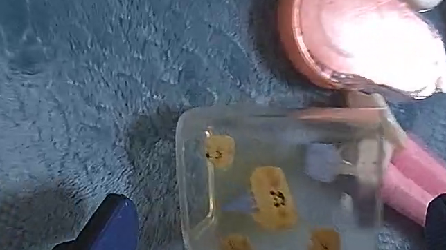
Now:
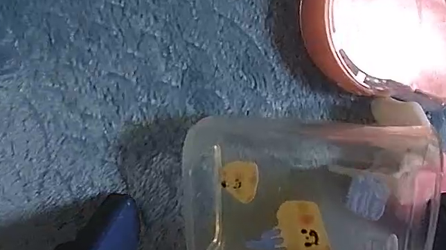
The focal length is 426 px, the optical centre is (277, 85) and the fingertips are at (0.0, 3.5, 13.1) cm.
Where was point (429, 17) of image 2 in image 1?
[391, 20]
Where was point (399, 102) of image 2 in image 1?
[365, 94]
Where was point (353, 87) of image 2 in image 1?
[323, 82]
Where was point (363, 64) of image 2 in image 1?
[330, 62]
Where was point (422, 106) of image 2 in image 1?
[385, 97]
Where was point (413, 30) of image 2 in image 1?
[376, 32]
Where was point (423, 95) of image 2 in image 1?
[388, 89]
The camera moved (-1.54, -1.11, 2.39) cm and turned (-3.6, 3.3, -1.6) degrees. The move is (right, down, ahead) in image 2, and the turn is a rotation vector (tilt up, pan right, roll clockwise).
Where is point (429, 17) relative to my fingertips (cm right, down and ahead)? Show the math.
Same point in image 1: (391, 20)
Lens distortion: noticeable, but triangulation still works here
Corrected for the turn = (391, 20) rotated by (3.6, -3.3, 1.6) degrees = (368, -4)
Disparity in x = 368 − 429 = -61 px
Pixels from centre = 368 − 277 = 91 px
Depth = (focal length × move right − pixels from centre × move ahead) ÷ disparity = (426 × (-1.54) − 91 × 2.39) ÷ (-61) = (-656.04 − 217.49) ÷ (-61) = -873.53 ÷ (-61) = 14.3 cm
Right of the camera ≈ 5.4 cm
Down from the camera ≈ -2.4 cm
From the fingertips = (right, down, depth) − fingertips = (5.4, -2.4, 14.3) − (0.0, 3.5, 13.1) = (5.4, -5.9, 1.2) cm
Between the fingers? no
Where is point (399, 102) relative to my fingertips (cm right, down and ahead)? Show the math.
Same point in image 1: (365, 94)
Lens distortion: small
Corrected for the turn = (365, 94) rotated by (3.6, -3.3, 1.6) degrees = (340, 69)
Disparity in x = 340 − 399 = -59 px
Pixels from centre = 340 − 277 = 63 px
Depth = (focal length × move right − pixels from centre × move ahead) ÷ disparity = (426 × (-1.54) − 63 × 2.39) ÷ (-59) = (-656.04 − 150.57) ÷ (-59) = -806.61 ÷ (-59) = 13.7 cm
Right of the camera ≈ 4.1 cm
Down from the camera ≈ 0.6 cm
From the fingertips = (right, down, depth) − fingertips = (4.1, 0.6, 13.7) − (0.0, 3.5, 13.1) = (4.1, -2.9, 0.6) cm
Between the fingers? no
